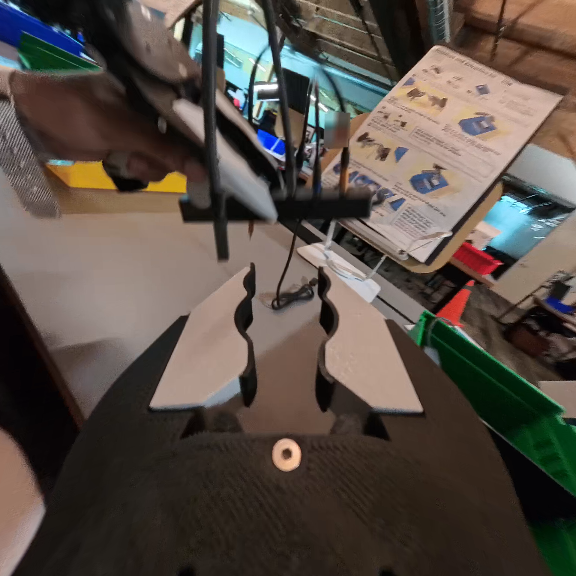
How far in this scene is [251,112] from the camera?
2057mm

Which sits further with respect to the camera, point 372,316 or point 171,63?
point 171,63

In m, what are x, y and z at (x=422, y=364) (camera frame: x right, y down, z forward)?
(0.041, 0.023, 0.074)

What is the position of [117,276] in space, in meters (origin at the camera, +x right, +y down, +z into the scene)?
(-0.209, -0.014, 0.296)

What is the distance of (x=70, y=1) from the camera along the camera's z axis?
0.132 meters

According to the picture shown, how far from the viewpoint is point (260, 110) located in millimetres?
2971

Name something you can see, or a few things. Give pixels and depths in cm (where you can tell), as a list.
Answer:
- loose plug (222,240): 16.0 cm
- black cable coil (293,296)
- white stand (342,274)
- poster board (436,139): 48.8 cm
- grey table (94,249): 31.3 cm
- hub (326,206): 20.6 cm

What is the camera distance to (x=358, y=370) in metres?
0.072

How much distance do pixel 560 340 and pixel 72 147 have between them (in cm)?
672.4

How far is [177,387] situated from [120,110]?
19.2cm

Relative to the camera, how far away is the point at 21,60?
64.7 cm

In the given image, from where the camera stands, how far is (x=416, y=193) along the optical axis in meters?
0.479

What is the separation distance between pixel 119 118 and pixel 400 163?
0.499m

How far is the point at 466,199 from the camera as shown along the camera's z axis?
458mm

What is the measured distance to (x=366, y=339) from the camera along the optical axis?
0.083 metres

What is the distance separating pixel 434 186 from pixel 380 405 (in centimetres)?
53.8

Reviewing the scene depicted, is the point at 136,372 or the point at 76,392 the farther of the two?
the point at 76,392

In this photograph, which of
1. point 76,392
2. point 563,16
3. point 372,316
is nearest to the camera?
point 372,316
